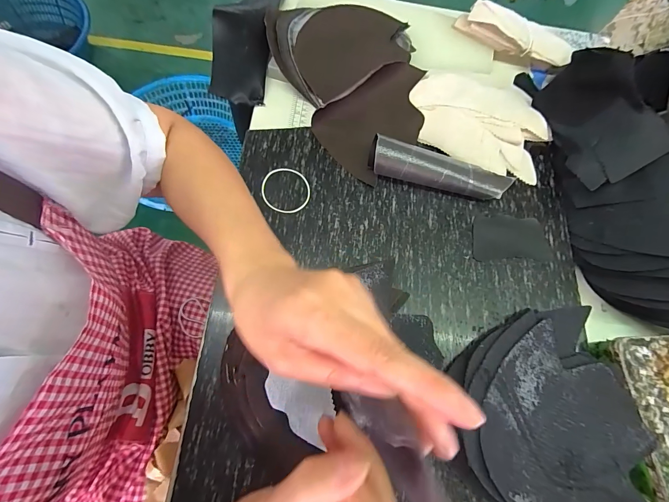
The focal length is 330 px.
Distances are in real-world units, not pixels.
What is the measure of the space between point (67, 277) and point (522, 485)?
40.1 centimetres

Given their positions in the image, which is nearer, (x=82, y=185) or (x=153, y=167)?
(x=82, y=185)

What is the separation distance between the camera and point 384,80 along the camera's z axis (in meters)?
0.422

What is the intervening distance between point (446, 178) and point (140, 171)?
0.316 metres

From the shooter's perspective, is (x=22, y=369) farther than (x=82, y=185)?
No

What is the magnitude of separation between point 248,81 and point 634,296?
1.695 feet

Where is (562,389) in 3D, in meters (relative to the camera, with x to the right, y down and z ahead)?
(0.218, 0.133, 0.314)

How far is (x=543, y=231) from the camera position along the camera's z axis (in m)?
0.396

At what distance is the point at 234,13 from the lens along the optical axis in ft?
1.446

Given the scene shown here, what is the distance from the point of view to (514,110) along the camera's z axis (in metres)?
0.417

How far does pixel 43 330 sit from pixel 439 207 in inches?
14.99

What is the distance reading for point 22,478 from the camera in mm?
208

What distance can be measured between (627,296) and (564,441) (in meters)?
0.169

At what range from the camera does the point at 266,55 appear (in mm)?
439

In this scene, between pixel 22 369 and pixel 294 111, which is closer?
pixel 22 369

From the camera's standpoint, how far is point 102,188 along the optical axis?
264 mm

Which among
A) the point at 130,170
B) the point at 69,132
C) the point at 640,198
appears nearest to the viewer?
the point at 69,132

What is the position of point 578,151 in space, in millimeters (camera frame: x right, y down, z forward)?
(291, -118, 391)

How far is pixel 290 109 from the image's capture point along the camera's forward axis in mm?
441

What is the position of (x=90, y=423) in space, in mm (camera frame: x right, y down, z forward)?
(-193, 136, 260)

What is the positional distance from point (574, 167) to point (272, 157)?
1.190 ft

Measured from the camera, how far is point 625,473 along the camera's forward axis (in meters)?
0.290

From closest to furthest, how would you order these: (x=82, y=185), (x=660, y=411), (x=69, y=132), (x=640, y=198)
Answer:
(x=69, y=132) < (x=82, y=185) < (x=660, y=411) < (x=640, y=198)
